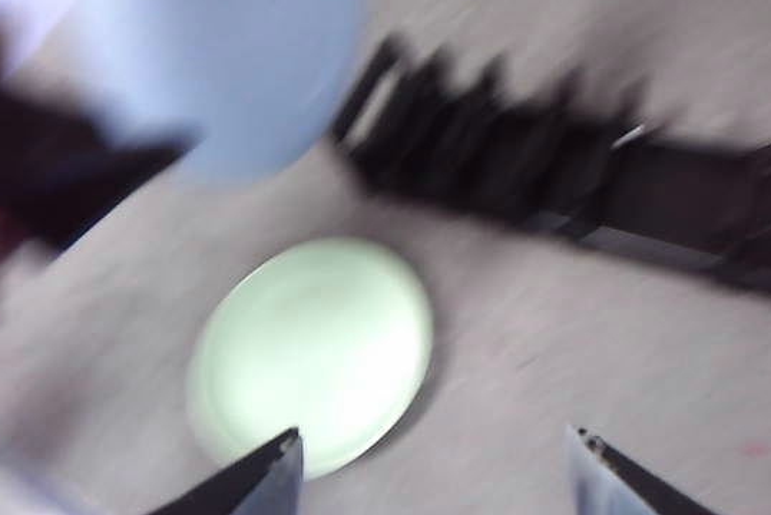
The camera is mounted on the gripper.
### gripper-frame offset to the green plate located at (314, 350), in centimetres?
10.9 to the left, then 14.6 down, then 37.5 forward

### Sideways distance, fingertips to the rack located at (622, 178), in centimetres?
14.0 to the right

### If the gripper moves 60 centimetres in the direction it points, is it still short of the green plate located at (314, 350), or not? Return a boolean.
False

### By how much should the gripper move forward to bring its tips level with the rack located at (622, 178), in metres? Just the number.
0.403

